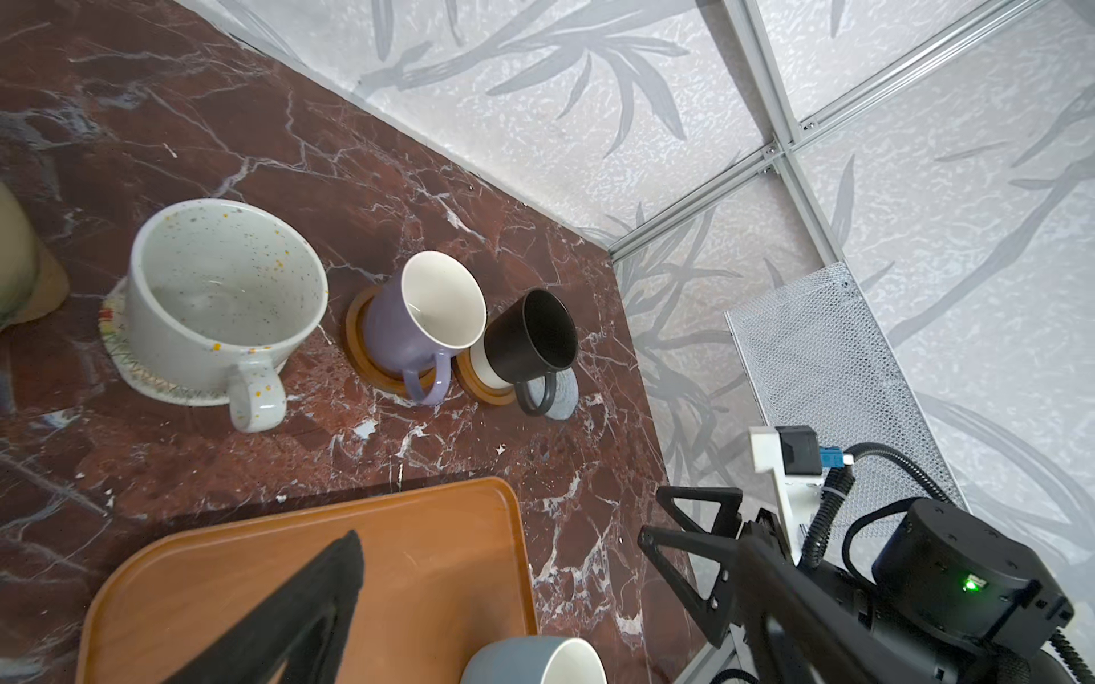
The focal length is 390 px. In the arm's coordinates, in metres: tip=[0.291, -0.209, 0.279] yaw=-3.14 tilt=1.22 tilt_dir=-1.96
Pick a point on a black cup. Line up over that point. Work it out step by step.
Black cup: at (519, 347)
Going straight down, the gripper lands at: (240, 598)
Offset right in the picture ≈ 0.146 m
Offset up in the picture ≈ 0.202 m
Picture right, in the arm's axes = (cos(yaw), sin(yaw)) = (cos(-3.14), sin(-3.14)) = (-1.000, -0.002)
Picture up, in the arm's axes = (-sin(yaw), cos(yaw)) = (0.002, -1.000)
Move = offset right * picture right + offset up * picture up = 0.146 * (-1.000, -0.002) + 0.202 * (0.002, -1.000) = (-0.146, -0.202) m
New position = tip + move = (0.291, -0.209) + (-0.146, -0.202) = (0.145, -0.411) m
Length of the move = sqrt((-0.146)^2 + (-0.202)^2) = 0.249 m
Lined up to begin with (within 0.02 m)? 0.249 >= 0.02, so no
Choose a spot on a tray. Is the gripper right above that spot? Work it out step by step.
Tray: at (446, 592)
Going straight down, the gripper lands at: (240, 598)
Offset right in the picture ≈ 0.155 m
Offset up in the picture ≈ 0.007 m
Picture right, in the arm's axes = (cos(yaw), sin(yaw)) = (cos(-3.14), sin(-3.14)) = (-1.000, -0.002)
Picture up, in the arm's axes = (-sin(yaw), cos(yaw)) = (0.002, -1.000)
Move = offset right * picture right + offset up * picture up = 0.155 * (-1.000, -0.002) + 0.007 * (0.002, -1.000) = (-0.155, -0.007) m
New position = tip + move = (0.291, -0.209) + (-0.155, -0.007) = (0.136, -0.216) m
Length of the move = sqrt((-0.155)^2 + (-0.007)^2) = 0.155 m
Lined up (within 0.02 m)? 0.155 >= 0.02, so no
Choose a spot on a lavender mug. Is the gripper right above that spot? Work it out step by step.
Lavender mug: at (428, 281)
Going straight down, the gripper lands at: (240, 598)
Offset right in the picture ≈ 0.052 m
Offset up in the picture ≈ 0.246 m
Picture right, in the arm's axes = (cos(yaw), sin(yaw)) = (cos(-3.14), sin(-3.14)) = (-1.000, -0.002)
Picture up, in the arm's axes = (-sin(yaw), cos(yaw)) = (0.002, -1.000)
Move = offset right * picture right + offset up * picture up = 0.052 * (-1.000, -0.002) + 0.246 * (0.002, -1.000) = (-0.052, -0.246) m
New position = tip + move = (0.291, -0.209) + (-0.052, -0.246) = (0.239, -0.455) m
Length of the move = sqrt((-0.052)^2 + (-0.246)^2) = 0.251 m
Lined up (within 0.02 m)? 0.251 >= 0.02, so no
